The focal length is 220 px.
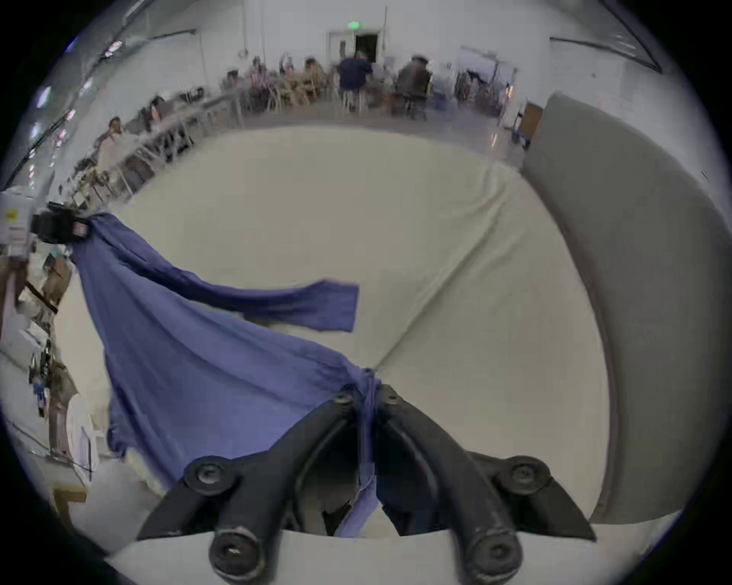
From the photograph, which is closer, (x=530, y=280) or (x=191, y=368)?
(x=191, y=368)

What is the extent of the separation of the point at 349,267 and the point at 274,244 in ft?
0.581

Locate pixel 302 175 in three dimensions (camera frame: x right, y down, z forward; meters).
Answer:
(-0.200, -0.369, 0.598)

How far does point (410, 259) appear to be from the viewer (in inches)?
16.81

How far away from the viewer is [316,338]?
32.8 centimetres

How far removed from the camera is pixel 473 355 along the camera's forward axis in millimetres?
326

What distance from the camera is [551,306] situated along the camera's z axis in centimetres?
38.4

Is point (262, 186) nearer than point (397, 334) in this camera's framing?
No

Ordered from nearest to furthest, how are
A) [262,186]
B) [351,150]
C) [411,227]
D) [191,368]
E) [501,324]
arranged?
1. [191,368]
2. [501,324]
3. [411,227]
4. [262,186]
5. [351,150]

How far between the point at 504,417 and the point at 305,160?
0.901 m

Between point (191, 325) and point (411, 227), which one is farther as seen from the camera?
point (411, 227)

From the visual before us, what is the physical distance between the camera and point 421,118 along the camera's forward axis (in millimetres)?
3174

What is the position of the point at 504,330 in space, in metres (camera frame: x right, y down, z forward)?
(0.260, 0.071, 0.351)

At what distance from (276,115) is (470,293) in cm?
478.1

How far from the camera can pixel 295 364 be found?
231 millimetres

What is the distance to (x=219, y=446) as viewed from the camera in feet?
0.611

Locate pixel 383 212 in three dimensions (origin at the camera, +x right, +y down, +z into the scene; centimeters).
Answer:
(4.3, -19.5, 50.3)

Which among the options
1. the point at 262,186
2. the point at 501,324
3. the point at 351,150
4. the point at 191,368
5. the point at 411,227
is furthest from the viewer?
the point at 351,150

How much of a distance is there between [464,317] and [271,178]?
2.215 ft

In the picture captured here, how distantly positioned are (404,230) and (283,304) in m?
0.304

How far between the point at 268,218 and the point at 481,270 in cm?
50.9

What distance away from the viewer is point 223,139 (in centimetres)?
91.2

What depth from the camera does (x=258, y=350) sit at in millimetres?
240
